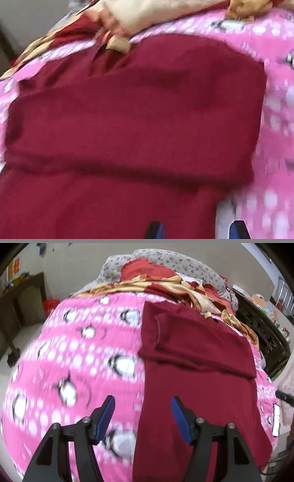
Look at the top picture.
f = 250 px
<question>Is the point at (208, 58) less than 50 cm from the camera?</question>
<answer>yes</answer>
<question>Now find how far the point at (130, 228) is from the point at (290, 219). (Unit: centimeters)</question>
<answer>Roughly 14.6 cm in a straight line.</answer>
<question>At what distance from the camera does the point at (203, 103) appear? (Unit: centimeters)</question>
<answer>Roughly 23.2 cm.</answer>
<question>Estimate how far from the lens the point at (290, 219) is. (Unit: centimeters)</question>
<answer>17.8 cm from the camera.</answer>
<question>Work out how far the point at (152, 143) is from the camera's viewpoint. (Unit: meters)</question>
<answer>The point at (152, 143) sits about 0.236 m away.</answer>
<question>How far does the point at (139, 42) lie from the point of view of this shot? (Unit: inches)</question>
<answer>12.9 in.</answer>
